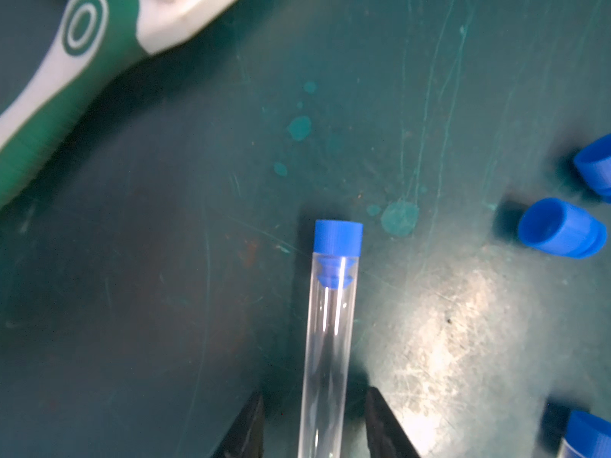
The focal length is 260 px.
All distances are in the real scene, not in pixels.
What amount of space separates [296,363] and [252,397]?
0.056 ft

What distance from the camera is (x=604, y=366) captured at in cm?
8.6

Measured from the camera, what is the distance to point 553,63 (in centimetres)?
8.3

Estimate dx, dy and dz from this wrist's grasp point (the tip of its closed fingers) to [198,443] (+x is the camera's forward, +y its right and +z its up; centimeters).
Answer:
(0.1, -4.4, -2.1)

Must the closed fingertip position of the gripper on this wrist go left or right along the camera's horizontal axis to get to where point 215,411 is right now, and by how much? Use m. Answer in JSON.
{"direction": "left", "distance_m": 0.037}

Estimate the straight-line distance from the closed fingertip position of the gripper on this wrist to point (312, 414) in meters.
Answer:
0.01

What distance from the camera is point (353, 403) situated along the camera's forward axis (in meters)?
0.09

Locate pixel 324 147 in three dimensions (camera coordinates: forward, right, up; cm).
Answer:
(8.9, 0.7, 2.6)

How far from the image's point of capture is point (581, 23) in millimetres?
82

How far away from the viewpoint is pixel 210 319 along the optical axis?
9.3 cm

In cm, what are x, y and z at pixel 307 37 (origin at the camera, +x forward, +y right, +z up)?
(8.8, 0.1, 6.0)

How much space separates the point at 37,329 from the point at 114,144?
7.0cm

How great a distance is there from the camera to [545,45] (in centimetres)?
8.3

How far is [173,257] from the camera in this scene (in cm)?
9.3

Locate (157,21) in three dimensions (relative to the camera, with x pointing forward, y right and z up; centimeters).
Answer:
(7.2, -3.9, 5.2)

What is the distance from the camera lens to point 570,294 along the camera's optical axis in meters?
0.09

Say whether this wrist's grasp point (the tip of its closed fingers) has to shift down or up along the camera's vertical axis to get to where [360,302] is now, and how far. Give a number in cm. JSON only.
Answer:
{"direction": "up", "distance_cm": 2.9}

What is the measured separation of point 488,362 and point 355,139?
88mm

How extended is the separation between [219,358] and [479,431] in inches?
3.88

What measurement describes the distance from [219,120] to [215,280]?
5.2 centimetres

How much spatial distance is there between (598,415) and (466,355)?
5.5cm

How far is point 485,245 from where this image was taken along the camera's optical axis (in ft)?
0.28
